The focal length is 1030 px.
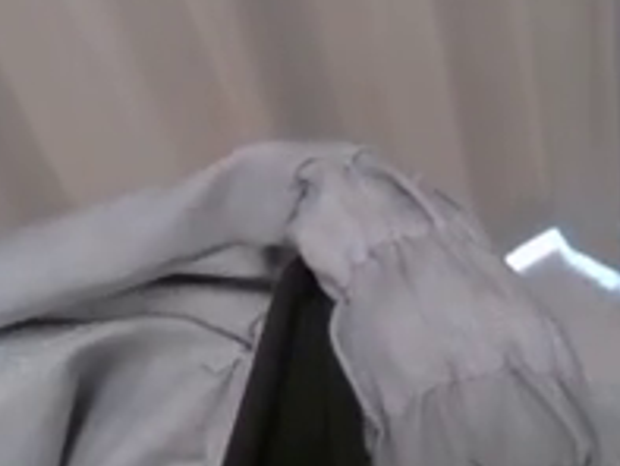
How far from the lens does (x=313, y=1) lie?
4.249ft

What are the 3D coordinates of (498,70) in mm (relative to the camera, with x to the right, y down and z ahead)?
(256, -217, 1407)

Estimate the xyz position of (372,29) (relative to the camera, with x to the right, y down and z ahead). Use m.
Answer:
(0.081, -0.259, 1.333)

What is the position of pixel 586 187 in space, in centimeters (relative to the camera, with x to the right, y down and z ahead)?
(40.8, -6.5, 152.0)

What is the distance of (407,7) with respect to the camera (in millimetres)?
1315

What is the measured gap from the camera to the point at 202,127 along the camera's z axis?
1392mm

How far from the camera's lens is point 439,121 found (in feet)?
4.713

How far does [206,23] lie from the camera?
50.45 inches

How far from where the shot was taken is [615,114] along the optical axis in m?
1.418

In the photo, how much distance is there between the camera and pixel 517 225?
160.1 centimetres

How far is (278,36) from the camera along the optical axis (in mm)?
1309

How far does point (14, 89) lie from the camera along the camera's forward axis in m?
1.313
